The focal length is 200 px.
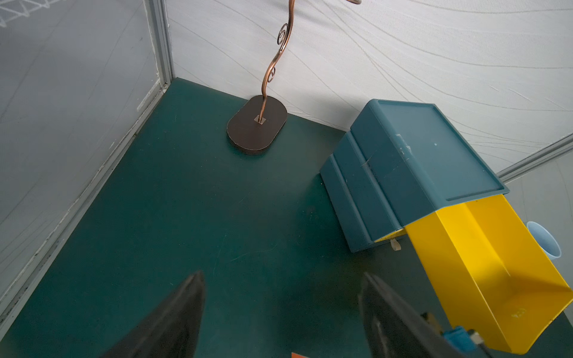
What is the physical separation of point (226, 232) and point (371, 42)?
51.9 centimetres

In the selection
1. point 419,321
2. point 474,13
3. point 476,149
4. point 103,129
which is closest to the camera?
point 419,321

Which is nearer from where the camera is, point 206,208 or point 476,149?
point 206,208

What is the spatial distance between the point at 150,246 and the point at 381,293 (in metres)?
0.382

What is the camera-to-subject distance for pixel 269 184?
0.471 meters

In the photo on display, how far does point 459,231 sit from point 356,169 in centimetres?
20.7

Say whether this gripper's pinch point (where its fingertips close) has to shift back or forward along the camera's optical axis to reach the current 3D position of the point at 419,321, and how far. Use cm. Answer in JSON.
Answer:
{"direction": "back", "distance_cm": 3.0}

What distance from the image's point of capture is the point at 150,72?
1.578 feet

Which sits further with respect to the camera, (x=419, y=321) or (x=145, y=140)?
(x=145, y=140)

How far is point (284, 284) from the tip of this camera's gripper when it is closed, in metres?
0.306

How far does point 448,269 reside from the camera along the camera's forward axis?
27.6 cm

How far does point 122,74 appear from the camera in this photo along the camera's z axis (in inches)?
15.65

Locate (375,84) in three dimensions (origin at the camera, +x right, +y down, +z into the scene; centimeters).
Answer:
(25.3, -23.6, 55.2)

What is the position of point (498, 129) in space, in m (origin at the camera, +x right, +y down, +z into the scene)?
(0.646, -0.133, 0.603)

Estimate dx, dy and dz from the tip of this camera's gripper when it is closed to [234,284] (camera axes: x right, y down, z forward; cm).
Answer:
(-8.6, 12.5, 25.3)

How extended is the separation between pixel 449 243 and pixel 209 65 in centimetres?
64.1

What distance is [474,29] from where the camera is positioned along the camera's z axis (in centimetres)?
43.4

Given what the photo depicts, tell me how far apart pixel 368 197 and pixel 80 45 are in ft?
1.716

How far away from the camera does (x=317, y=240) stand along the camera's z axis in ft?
1.422

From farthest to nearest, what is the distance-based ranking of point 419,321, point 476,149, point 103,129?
point 476,149 → point 103,129 → point 419,321

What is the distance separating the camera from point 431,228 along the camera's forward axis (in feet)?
0.955

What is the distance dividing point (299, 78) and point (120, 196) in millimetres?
495

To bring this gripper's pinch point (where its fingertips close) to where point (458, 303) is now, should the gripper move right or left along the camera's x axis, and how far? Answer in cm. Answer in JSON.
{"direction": "right", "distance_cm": 23.3}

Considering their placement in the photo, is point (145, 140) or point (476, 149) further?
point (476, 149)

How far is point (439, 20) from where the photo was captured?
1.412ft

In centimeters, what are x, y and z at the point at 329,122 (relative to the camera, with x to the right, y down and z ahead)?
(14.9, -16.6, 66.0)

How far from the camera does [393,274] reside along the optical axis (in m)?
0.439
